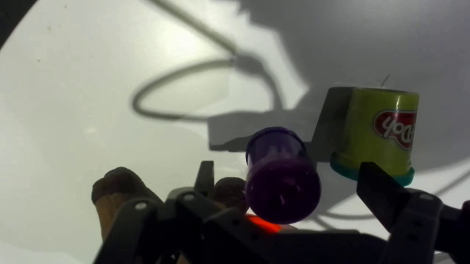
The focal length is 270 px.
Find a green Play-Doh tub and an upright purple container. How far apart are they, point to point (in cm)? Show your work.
Green Play-Doh tub: at (380, 128), depth ≈ 16.2 cm
Upright purple container: at (282, 194), depth ≈ 16.4 cm
Gap across the image ≈ 7.1 cm
Depth gap = 16.4 − 16.2 = 0.2 cm
Straight-line distance = √(gap across the image² + depth gap²) = √(7.1² + 0.2²) = 7.1 cm
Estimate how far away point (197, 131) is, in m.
0.21
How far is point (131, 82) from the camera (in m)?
0.20
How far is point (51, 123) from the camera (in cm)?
21.4
